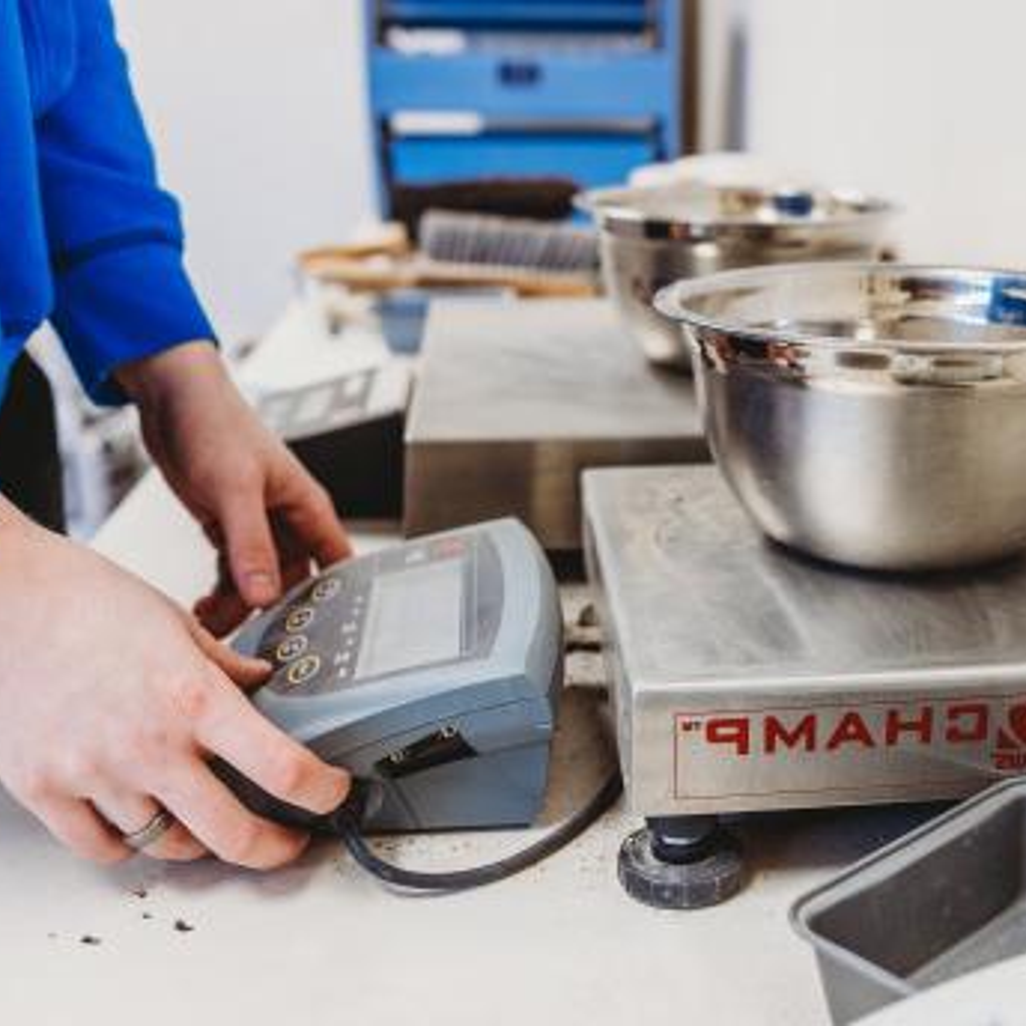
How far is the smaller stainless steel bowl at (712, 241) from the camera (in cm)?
110.1
